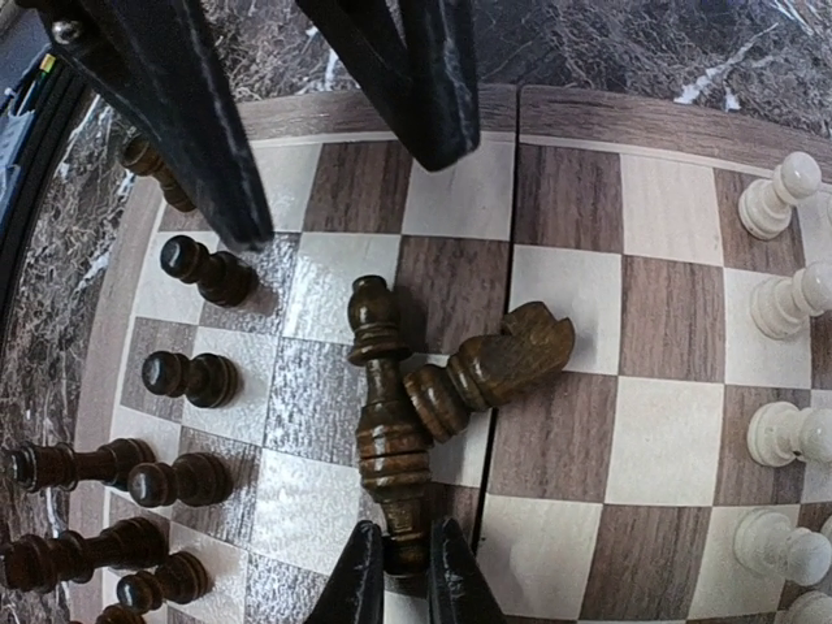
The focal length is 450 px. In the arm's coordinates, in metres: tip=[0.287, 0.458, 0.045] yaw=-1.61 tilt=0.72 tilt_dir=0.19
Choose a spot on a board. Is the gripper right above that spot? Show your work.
Board: pixel (602, 490)
Spot straight below the gripper: (410, 533)
Error right in the image ≈ 0.046 m
Error up in the image ≈ 0.009 m
Image right, in the arm's axes = (cos(yaw), sin(yaw)) = (cos(-1.61), sin(-1.61)) = (-0.039, -0.999)
Image up, in the arm's axes = (-sin(yaw), cos(yaw)) = (0.999, -0.039)
Move = error right · image right + error up · image up = 0.046 · (-0.039, -0.999) + 0.009 · (0.999, -0.039) = (0.007, -0.046) m
New position = tip + move = (0.287, 0.458) + (0.007, -0.046) = (0.294, 0.412) m
Distance to move = √(0.007² + (-0.046)²) = 0.047 m
Lined up (within 0.02 m)? 0.047 ≥ 0.02, so no
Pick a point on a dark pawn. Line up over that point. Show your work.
Dark pawn: pixel (224, 278)
Spot straight below the gripper: (410, 533)
Error right in the image ≈ -0.050 m
Error up in the image ≈ 0.065 m
Image right, in the arm's axes = (cos(yaw), sin(yaw)) = (cos(-1.61), sin(-1.61)) = (-0.039, -0.999)
Image up, in the arm's axes = (-sin(yaw), cos(yaw)) = (0.999, -0.039)
Move = error right · image right + error up · image up = -0.050 · (-0.039, -0.999) + 0.065 · (0.999, -0.039) = (0.067, 0.047) m
New position = tip + move = (0.287, 0.458) + (0.067, 0.047) = (0.354, 0.505) m
Distance to move = √(0.067² + 0.047²) = 0.082 m
Lined up before the move (within 0.02 m)? 0.082 ≥ 0.02, so no
